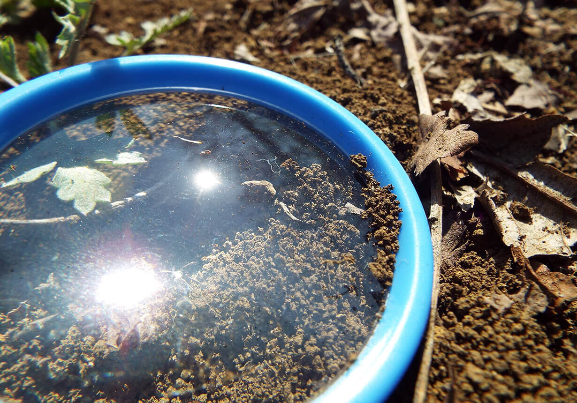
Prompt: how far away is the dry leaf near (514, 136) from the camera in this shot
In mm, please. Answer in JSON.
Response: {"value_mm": 127}

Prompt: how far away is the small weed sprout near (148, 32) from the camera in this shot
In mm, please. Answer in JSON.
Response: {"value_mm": 157}

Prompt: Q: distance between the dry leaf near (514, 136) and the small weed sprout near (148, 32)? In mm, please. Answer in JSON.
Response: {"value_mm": 119}

